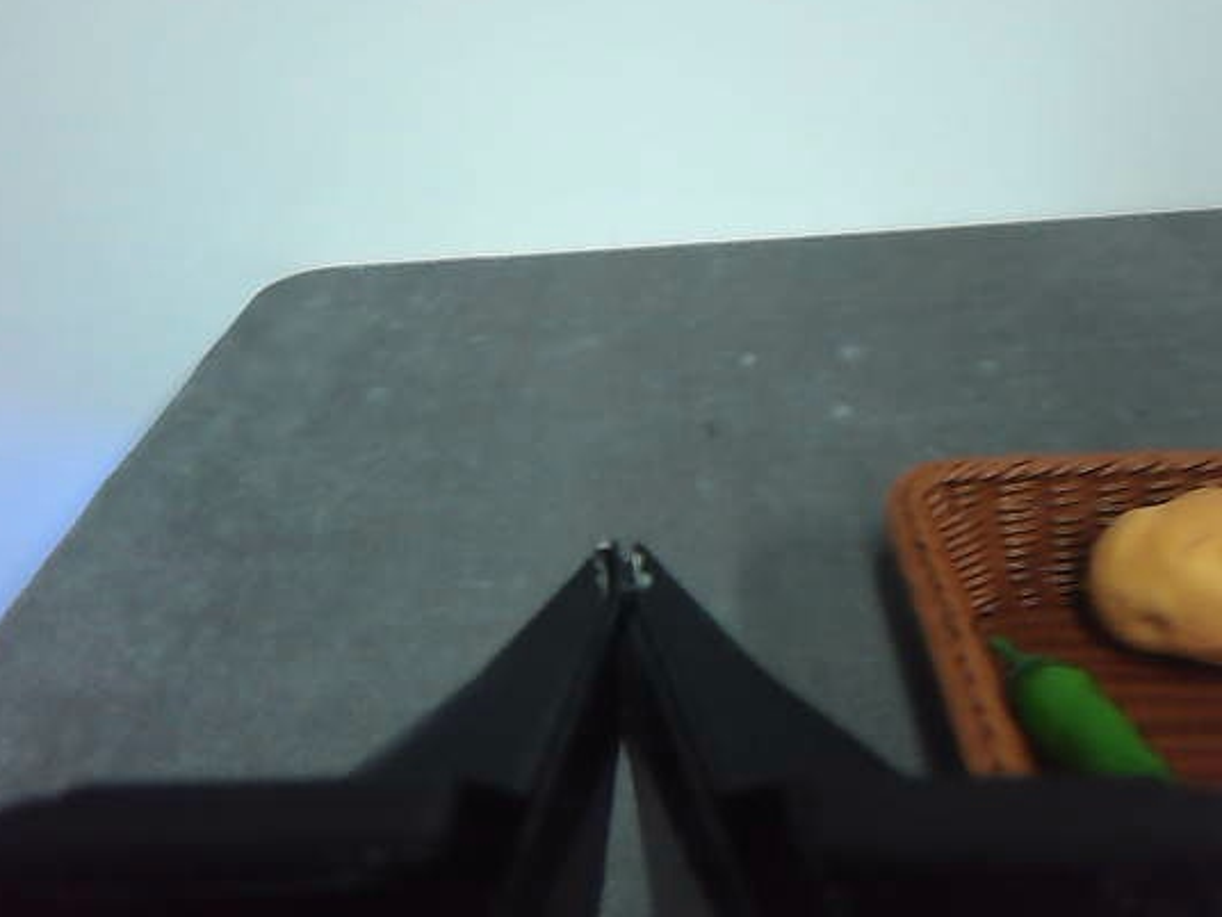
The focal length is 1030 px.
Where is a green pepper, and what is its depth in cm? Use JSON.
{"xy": [1084, 719], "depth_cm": 33.9}
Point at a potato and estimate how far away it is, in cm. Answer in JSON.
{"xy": [1218, 578], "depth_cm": 36.4}
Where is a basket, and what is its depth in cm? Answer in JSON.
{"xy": [947, 578], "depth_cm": 37.4}
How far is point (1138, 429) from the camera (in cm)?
55.2
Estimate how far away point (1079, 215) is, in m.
0.814
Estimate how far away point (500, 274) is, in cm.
79.7
